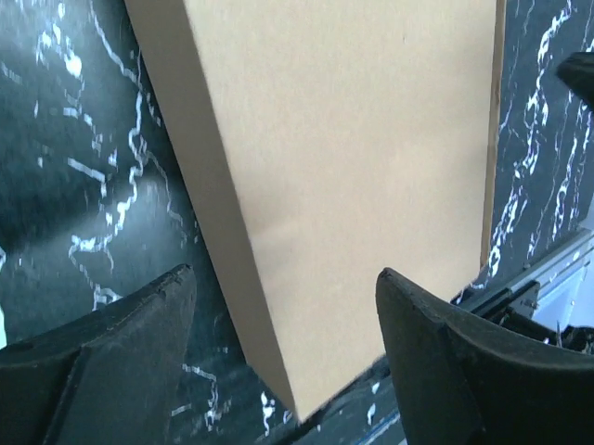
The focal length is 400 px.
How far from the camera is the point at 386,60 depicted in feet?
0.63

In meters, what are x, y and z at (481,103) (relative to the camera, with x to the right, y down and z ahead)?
(0.116, -0.075, 0.253)

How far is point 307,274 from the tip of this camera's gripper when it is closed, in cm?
6.2

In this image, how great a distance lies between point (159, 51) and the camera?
16.5 cm

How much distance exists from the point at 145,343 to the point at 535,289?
0.61 m

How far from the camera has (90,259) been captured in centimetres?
19.4

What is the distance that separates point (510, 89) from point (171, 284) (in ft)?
1.24

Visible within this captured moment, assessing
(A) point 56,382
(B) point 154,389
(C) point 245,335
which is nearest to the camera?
(A) point 56,382

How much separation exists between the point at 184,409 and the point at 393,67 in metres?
0.24

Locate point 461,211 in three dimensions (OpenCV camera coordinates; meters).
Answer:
(0.114, -0.007, 0.279)

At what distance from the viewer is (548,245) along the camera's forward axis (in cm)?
56.7

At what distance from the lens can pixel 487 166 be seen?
28.2 centimetres

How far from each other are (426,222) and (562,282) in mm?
535

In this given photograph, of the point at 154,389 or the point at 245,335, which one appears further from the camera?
the point at 245,335

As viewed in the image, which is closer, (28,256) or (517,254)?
(28,256)

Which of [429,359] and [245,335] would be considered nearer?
[429,359]

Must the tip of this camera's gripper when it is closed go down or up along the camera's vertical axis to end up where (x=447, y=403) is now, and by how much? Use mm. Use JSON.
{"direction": "down", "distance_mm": 18}

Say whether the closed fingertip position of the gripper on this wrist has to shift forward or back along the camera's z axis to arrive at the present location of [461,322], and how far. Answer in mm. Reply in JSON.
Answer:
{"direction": "back", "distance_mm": 59}

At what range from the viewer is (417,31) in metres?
0.20

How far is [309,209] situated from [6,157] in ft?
0.43

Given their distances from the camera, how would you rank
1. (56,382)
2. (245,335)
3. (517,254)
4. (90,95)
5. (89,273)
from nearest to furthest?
(56,382) < (90,95) < (89,273) < (245,335) < (517,254)

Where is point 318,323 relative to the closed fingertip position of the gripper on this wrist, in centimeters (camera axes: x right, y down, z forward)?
(1.7, 3.7, 7.5)

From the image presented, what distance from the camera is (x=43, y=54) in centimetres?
15.8

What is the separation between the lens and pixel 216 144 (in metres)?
0.16

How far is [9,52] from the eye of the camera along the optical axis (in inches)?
5.98

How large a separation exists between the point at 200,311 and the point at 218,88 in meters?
0.14

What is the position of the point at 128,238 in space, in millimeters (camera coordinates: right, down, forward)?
(-86, 8, 202)
